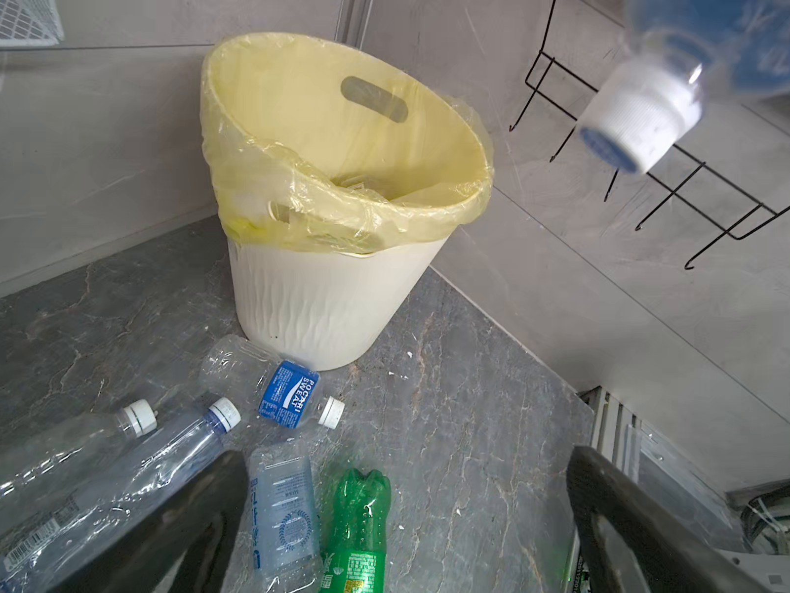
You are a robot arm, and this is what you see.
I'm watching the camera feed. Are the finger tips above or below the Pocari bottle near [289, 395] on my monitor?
Below.
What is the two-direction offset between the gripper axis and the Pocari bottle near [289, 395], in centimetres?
13.0 centimetres to the left, then 18.4 centimetres down.
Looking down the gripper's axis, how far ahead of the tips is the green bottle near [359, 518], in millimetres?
Approximately 137 millimetres.
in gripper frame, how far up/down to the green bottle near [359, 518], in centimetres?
26.1 centimetres down.
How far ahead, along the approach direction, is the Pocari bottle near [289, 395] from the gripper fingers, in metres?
Approximately 0.216 metres.
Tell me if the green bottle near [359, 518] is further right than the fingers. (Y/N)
N.
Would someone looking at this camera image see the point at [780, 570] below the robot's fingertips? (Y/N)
Y.
